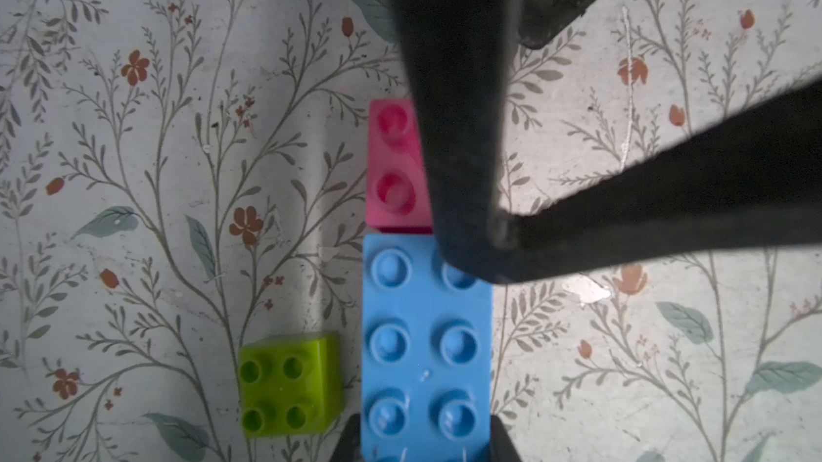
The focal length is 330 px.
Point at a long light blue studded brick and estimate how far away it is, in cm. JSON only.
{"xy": [427, 306], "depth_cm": 8.1}
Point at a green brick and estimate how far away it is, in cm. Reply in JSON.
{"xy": [290, 367], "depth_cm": 12.1}
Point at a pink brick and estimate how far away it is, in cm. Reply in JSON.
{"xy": [397, 190], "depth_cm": 8.8}
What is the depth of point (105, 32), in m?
0.157
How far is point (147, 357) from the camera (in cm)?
14.7
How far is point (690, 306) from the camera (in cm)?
13.2
